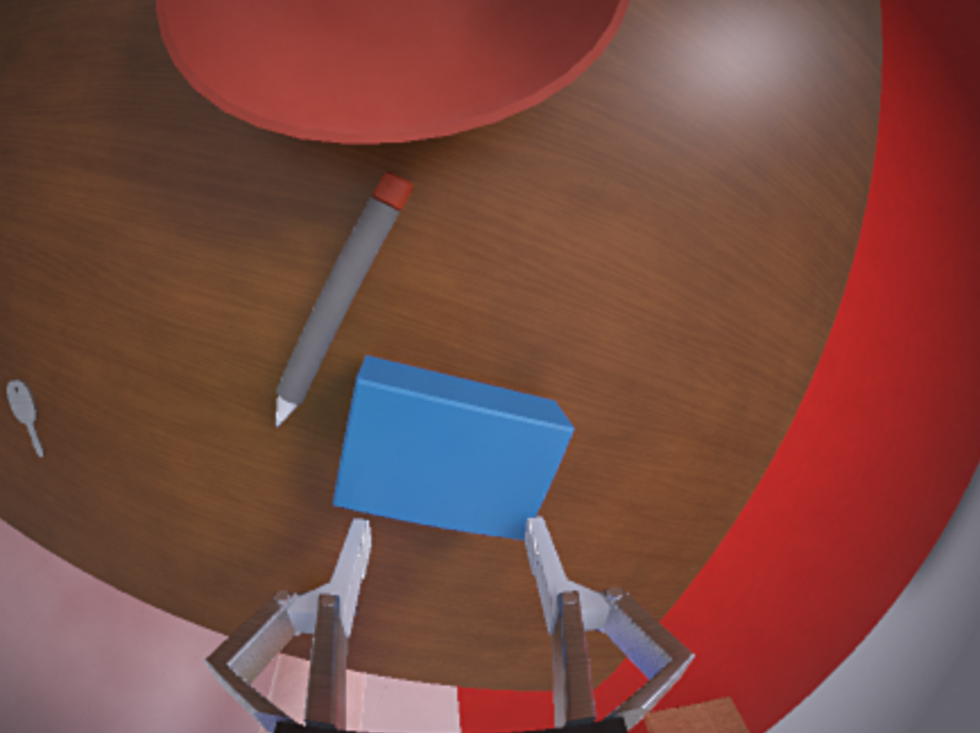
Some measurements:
Operator question: how far should I jog the arm left/right and up/down to center on the key at [26, 410]?
Options: 9.3 inches to the right; 1.5 inches up | 9.3 inches to the left; 1.5 inches down | 9.3 inches to the right; 1.5 inches down | 9.3 inches to the left; 1.5 inches up
9.3 inches to the left; 1.5 inches up
fingertips to the surface at [121, 184], full move in tool frame pls
Options: 5.4 inches to the left; 5.6 inches down; 0.9 inches forward | 5.4 inches to the right; 5.6 inches down; 0.9 inches forward | 5.4 inches to the right; 5.6 inches up; 0.9 inches forward | 5.4 inches to the left; 5.6 inches up; 0.9 inches forward
5.4 inches to the left; 5.6 inches up; 0.9 inches forward
gap between jaw tips and the block at [449, 451]?
Options: 2.7 inches | 1.5 inches | 0.8 inches
1.5 inches
Would you say the bowl at [388, 26] is left or right of the gripper?
Options: left | right
left
